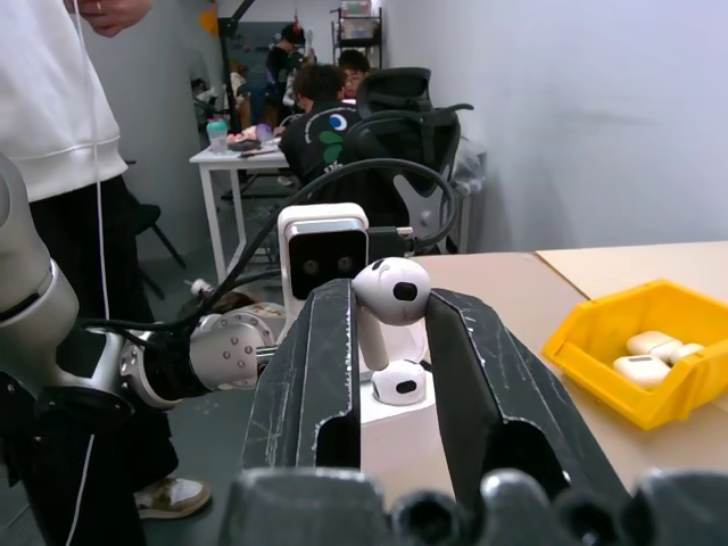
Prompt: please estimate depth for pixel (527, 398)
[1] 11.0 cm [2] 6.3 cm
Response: 2

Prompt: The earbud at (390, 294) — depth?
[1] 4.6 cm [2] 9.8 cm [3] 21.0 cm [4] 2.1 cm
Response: 2

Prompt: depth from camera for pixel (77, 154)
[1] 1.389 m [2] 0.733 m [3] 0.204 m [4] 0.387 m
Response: 2

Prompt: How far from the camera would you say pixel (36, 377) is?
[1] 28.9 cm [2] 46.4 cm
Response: 1

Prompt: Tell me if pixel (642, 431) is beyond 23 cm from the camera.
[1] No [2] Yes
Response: 2

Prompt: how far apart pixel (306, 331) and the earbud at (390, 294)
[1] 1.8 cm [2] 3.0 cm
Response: 2

